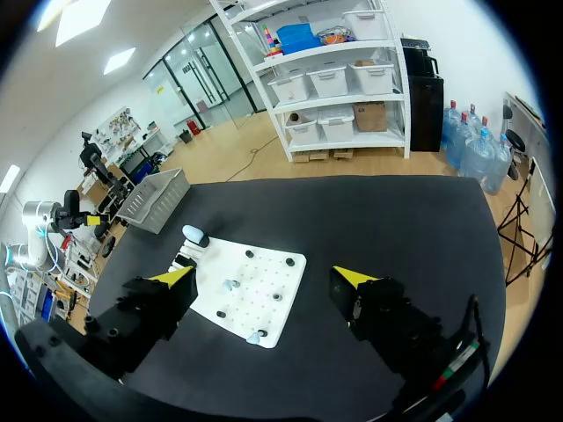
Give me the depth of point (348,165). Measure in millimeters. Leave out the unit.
1495
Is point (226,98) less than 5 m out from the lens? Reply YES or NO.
YES.
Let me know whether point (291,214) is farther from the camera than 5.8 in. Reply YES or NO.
YES.
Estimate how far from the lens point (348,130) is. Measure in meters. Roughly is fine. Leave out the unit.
1.37
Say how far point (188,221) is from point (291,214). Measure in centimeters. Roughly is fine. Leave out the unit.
30
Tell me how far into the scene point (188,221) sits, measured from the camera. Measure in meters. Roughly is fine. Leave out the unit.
0.49
